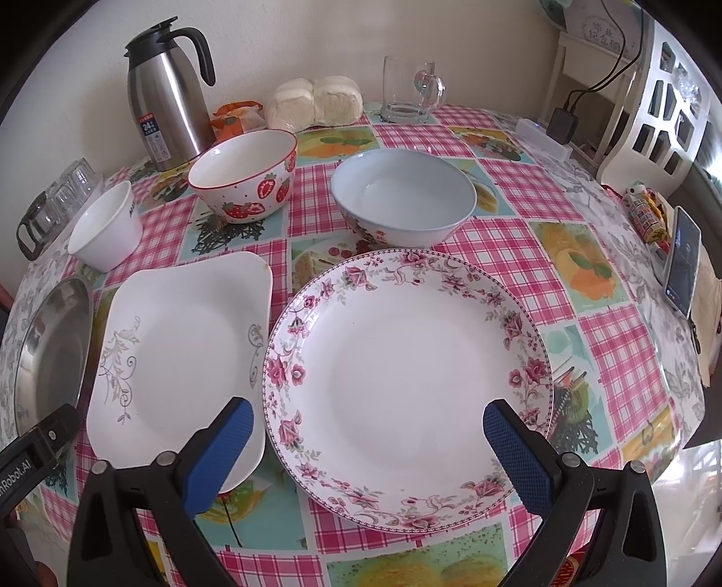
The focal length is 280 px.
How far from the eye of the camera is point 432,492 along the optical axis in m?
0.14

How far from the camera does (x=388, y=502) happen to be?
5.14 inches

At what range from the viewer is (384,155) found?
221 millimetres

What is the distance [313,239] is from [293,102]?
25.3 centimetres

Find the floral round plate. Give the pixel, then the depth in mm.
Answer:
(406, 379), 174 mm

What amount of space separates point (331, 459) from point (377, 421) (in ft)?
0.12

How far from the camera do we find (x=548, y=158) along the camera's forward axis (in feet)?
1.14

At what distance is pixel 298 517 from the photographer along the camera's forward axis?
0.443ft

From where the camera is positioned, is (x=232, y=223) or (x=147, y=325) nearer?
(x=147, y=325)

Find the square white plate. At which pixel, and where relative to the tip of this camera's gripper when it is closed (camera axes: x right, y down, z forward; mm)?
(181, 357), offset (-143, -7, 48)

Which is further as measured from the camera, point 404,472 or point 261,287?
point 261,287

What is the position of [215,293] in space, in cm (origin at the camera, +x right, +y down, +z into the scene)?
(-11.7, -1.9, 19.2)

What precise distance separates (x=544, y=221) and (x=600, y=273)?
0.09 metres

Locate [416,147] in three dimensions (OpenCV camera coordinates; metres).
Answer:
(0.068, -0.228, 0.317)

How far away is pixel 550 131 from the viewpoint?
33.0cm

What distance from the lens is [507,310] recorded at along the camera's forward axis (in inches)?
6.99

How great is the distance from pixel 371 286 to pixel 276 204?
0.13 m

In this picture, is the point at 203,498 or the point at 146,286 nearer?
the point at 203,498

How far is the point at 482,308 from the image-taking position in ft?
0.62
